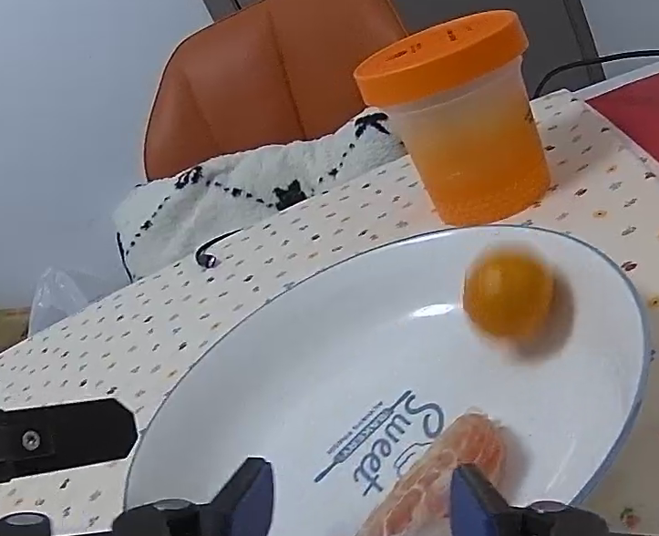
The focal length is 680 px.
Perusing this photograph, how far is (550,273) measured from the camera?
0.866 feet

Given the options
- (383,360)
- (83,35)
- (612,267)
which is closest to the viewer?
(612,267)

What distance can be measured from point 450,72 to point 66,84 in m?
1.602

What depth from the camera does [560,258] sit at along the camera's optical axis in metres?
0.266

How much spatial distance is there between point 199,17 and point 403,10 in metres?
0.520

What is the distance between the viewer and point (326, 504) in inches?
9.86

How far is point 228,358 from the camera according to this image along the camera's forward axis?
0.323 m

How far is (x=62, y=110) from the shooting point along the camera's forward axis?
5.659 ft

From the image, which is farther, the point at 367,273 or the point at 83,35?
the point at 83,35

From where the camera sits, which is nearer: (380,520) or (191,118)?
(380,520)

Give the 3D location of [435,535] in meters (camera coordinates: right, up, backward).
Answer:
(0.032, -0.081, -0.196)

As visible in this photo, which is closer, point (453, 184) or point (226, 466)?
point (226, 466)

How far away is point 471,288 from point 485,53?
149 mm

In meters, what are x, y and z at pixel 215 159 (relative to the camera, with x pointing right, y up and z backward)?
(-0.160, 0.152, -0.941)

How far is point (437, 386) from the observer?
11.02 inches

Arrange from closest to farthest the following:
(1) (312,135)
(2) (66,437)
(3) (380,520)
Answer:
(2) (66,437) → (3) (380,520) → (1) (312,135)

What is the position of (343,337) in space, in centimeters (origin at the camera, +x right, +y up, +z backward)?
(0.6, -3.3, -32.5)

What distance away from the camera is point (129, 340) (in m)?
0.492

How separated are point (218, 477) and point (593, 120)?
1.133 feet

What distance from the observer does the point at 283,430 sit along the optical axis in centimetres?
30.2

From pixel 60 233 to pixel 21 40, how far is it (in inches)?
22.34

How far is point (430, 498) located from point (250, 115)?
2.898 feet

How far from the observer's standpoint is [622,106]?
1.498 ft
